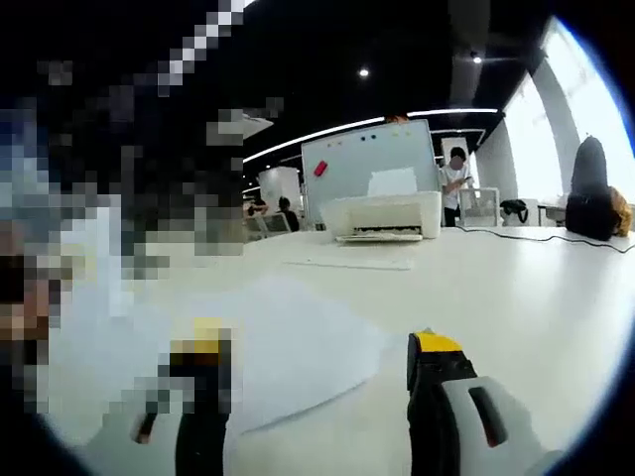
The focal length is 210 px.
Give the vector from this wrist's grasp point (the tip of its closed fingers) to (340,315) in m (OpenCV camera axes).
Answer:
(0.014, 0.029, 0.096)

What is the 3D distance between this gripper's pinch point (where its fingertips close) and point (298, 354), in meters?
0.061

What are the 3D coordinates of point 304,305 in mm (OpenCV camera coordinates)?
(-18, 84, 260)

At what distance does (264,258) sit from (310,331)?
414 mm

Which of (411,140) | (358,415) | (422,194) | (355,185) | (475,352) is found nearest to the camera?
(358,415)

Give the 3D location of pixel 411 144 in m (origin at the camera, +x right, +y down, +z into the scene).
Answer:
(0.527, -0.549, 1.011)

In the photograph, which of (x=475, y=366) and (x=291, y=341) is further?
(x=291, y=341)

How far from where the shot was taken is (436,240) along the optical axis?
565 millimetres

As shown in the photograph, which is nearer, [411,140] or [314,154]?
[411,140]

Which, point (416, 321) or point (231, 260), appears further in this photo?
point (231, 260)

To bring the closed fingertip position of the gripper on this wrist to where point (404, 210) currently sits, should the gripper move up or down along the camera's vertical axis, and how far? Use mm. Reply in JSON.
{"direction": "up", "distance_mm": 153}

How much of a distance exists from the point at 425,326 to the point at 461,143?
19.533 feet

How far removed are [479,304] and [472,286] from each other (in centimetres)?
5.9

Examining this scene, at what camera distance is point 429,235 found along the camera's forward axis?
0.606 m

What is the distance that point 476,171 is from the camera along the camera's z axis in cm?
438.7

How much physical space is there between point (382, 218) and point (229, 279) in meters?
0.517

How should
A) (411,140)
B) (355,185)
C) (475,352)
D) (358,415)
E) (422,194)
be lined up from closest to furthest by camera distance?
(358,415)
(475,352)
(422,194)
(411,140)
(355,185)

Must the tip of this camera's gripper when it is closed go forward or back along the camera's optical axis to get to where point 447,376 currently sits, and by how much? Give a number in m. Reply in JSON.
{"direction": "back", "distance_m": 0.072}

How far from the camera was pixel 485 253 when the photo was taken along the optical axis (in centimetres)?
35.7

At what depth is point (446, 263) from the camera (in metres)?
0.345

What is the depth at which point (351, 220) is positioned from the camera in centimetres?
73.4

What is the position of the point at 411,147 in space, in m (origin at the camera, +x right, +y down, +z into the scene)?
(0.527, -0.532, 1.015)

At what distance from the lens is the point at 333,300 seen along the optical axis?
26.6 cm

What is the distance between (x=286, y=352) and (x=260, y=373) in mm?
33

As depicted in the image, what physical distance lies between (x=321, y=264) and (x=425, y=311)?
27.8 centimetres

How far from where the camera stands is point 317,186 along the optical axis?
4.489 ft

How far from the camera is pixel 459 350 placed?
72mm
